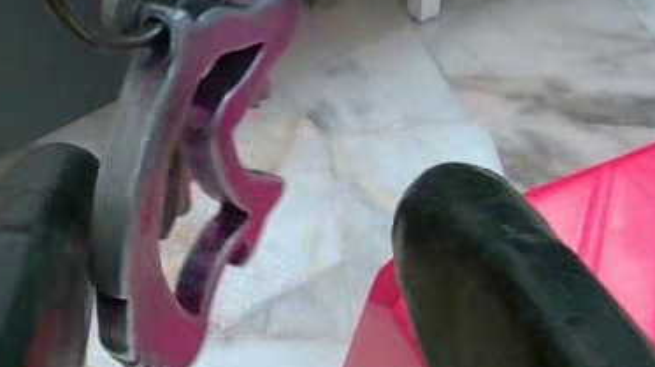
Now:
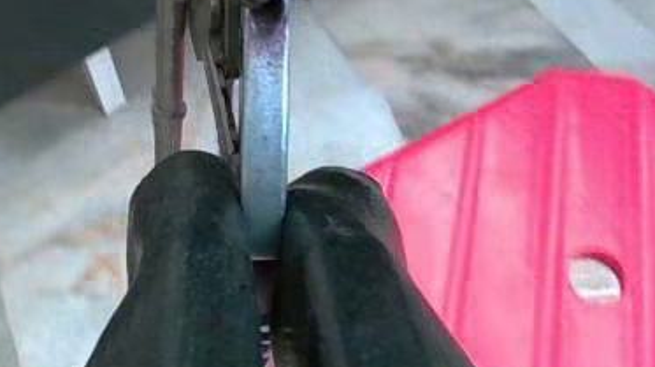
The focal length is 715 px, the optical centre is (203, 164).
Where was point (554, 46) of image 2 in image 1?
out of view
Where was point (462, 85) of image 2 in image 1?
[578, 129]
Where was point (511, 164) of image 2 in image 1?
[642, 227]
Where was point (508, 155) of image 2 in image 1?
[638, 217]
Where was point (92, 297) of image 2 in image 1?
hidden
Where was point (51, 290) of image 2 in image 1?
hidden
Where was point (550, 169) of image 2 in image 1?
out of view
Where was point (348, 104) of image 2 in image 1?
[451, 137]
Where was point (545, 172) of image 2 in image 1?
out of view
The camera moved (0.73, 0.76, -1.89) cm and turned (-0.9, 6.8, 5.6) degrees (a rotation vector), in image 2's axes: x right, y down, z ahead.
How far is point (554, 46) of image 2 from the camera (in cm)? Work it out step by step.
Same point in image 1: out of view, so can't triangulate
Estimated depth ≈ 108.4 cm
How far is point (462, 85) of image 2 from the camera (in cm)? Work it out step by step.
Same point in image 1: (578, 129)
Lens distortion: small
With the camera's turn undone = (578, 129) rotated by (0.9, -6.8, -5.6) degrees = (471, 89)
Parallax in x = 471 - 462 = 9 px, too small to triangulate
Estimated depth ≈ 106.3 cm
